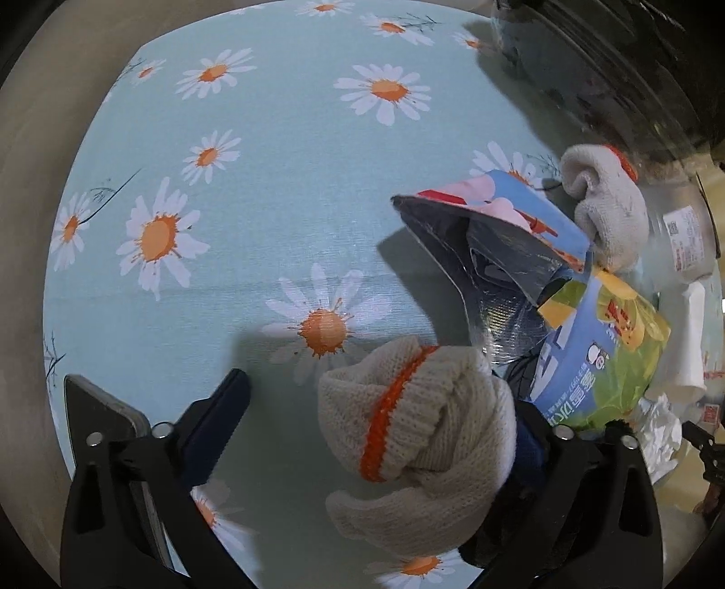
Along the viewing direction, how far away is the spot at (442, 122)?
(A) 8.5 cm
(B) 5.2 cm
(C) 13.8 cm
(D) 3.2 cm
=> C
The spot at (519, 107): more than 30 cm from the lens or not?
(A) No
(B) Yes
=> A
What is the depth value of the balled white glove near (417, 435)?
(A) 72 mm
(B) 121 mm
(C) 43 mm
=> A
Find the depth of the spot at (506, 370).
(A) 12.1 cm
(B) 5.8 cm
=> A
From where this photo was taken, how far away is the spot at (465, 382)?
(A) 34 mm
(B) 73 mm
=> B
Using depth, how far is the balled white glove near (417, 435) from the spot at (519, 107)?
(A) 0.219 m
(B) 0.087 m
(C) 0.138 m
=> A
